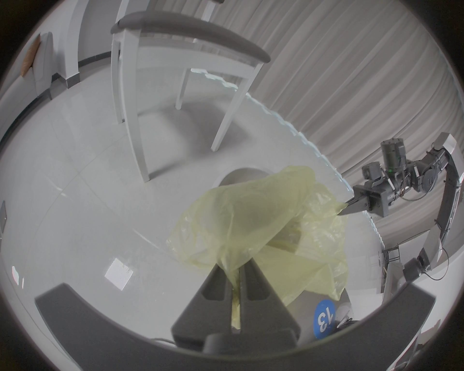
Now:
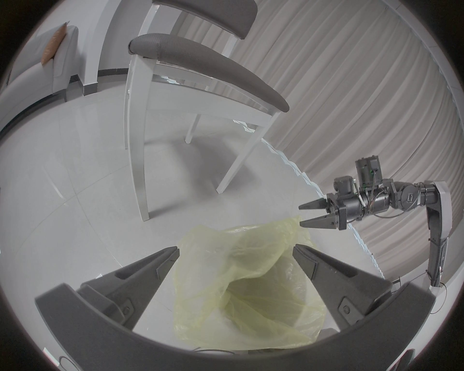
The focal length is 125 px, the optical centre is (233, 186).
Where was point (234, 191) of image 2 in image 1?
[229, 149]
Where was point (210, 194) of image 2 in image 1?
[205, 152]
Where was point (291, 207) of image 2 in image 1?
[289, 163]
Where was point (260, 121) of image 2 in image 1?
[243, 73]
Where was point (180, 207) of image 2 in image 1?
[178, 166]
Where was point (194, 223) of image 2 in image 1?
[192, 179]
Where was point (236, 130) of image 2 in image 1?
[227, 93]
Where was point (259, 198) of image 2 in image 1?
[254, 155]
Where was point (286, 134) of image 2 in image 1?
[279, 94]
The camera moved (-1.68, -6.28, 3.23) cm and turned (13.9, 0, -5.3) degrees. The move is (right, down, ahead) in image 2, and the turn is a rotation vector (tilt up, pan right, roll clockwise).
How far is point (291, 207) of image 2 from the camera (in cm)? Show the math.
In image 1: (289, 163)
Lens distortion: small
With the camera's turn undone = (289, 163) rotated by (-13.9, 0, 5.3) degrees = (289, 199)
Disparity in y = 199 - 207 = -8 px, too small to triangulate
Depth ≈ 80.8 cm
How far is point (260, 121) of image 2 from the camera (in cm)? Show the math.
In image 1: (243, 73)
Lens distortion: too large to triangulate
Depth ≈ 31.4 cm
